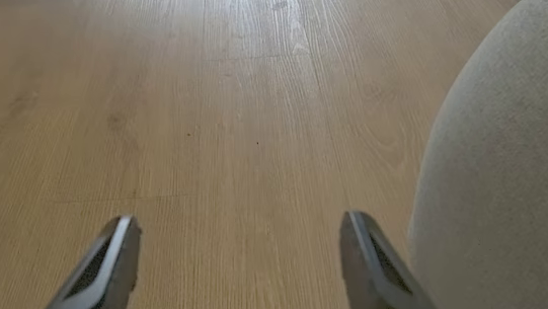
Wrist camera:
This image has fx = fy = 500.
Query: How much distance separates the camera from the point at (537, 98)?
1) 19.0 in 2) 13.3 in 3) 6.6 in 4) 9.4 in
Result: 4)
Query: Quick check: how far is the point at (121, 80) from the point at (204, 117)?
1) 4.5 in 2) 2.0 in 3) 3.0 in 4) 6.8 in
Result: 4)
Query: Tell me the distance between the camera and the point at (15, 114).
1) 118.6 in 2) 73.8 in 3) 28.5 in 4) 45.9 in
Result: 3)
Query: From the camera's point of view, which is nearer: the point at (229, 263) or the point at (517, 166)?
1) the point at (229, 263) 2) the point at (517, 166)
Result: 2)
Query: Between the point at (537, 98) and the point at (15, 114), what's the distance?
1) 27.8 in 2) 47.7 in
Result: 1)
